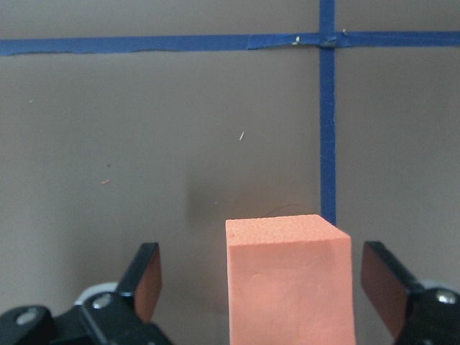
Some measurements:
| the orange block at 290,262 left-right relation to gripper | right |
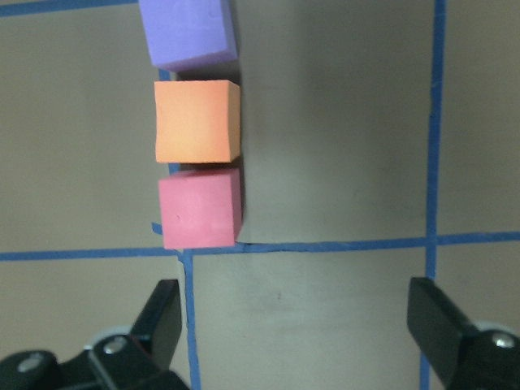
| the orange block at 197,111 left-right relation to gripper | left |
